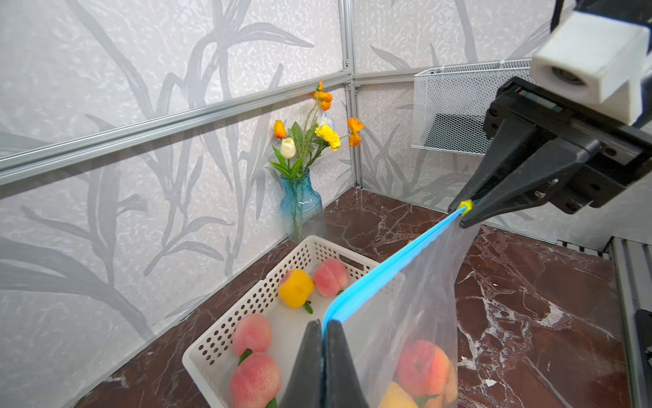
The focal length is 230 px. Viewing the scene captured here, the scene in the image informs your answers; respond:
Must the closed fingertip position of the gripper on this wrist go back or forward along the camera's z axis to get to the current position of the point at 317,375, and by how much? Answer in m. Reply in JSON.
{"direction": "back", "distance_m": 0.028}

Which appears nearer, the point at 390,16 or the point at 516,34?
the point at 516,34

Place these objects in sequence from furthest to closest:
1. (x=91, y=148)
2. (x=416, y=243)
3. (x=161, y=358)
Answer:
(x=161, y=358) > (x=91, y=148) > (x=416, y=243)

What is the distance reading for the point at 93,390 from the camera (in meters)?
0.434

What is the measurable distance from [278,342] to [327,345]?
442 millimetres

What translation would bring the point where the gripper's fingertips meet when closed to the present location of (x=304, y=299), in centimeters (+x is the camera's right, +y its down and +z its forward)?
(-4.4, 14.3, 39.5)

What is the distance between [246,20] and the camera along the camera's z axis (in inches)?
21.10

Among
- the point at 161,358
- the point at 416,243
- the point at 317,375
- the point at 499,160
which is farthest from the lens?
the point at 161,358

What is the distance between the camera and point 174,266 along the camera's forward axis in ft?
1.761

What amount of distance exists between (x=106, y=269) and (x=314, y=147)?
0.513 metres

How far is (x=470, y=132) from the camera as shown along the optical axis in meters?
0.590

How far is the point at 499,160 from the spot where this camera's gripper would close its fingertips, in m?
0.173

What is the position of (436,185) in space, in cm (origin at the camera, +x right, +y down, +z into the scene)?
(38.9, -5.5, 79.6)

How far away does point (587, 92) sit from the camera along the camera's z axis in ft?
0.378

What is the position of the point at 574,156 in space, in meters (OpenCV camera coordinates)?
(0.161, -0.028, 0.147)

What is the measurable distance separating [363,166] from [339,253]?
522 millimetres

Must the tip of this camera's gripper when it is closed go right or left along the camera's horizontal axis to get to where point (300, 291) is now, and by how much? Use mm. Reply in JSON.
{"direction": "left", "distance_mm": 51}

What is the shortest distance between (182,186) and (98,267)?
0.203m

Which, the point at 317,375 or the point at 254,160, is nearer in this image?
the point at 317,375

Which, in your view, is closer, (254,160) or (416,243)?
(416,243)

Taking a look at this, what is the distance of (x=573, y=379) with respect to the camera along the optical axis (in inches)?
13.78

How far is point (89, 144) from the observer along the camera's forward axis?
1.182 ft

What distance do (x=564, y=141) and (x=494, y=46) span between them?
0.569m

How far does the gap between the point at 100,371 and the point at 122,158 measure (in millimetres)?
404

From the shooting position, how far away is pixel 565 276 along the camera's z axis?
489 millimetres

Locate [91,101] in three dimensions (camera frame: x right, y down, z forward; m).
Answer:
(-0.390, -0.159, 0.381)

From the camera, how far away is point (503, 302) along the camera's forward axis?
0.462 m
